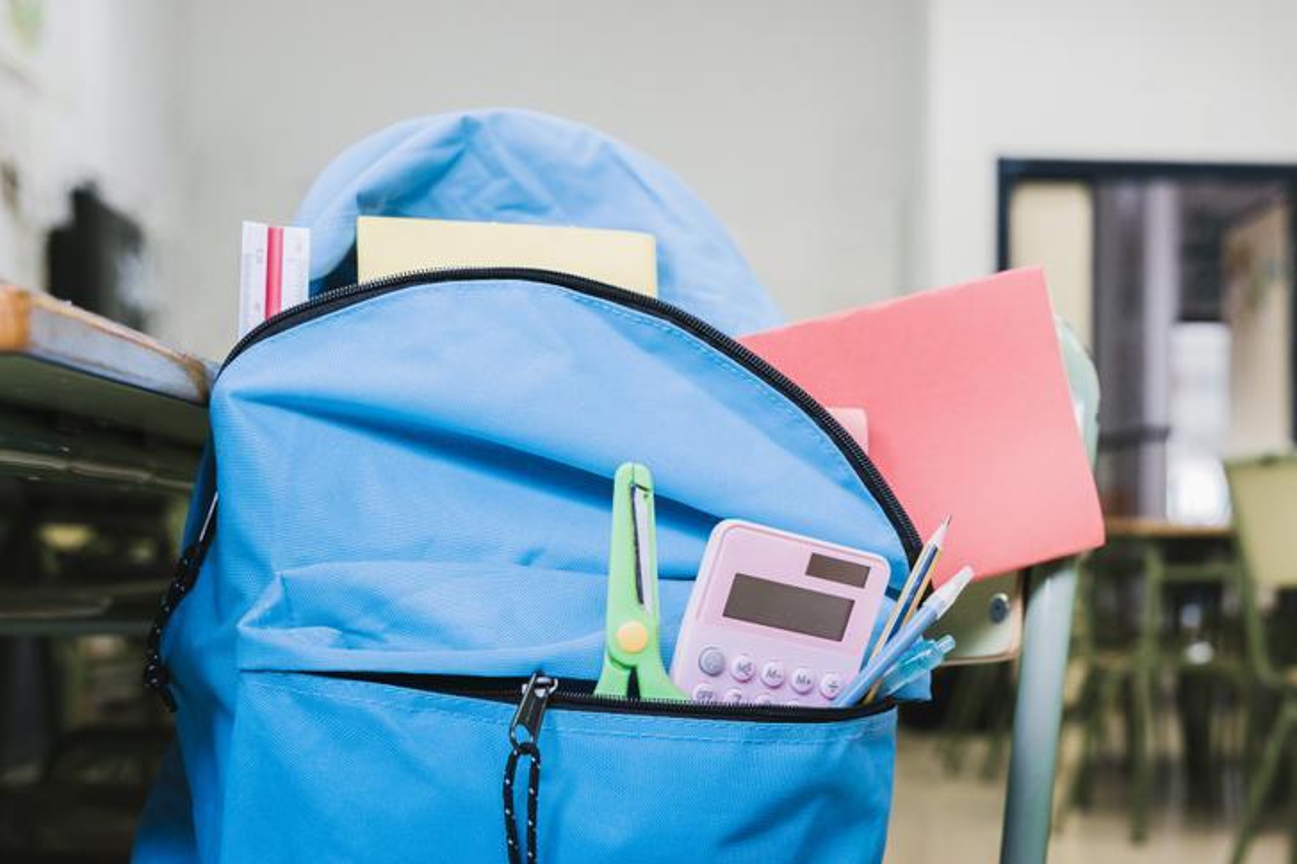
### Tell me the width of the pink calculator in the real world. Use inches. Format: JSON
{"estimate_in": 3.4}

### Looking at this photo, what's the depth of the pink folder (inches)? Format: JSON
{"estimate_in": 40.0}

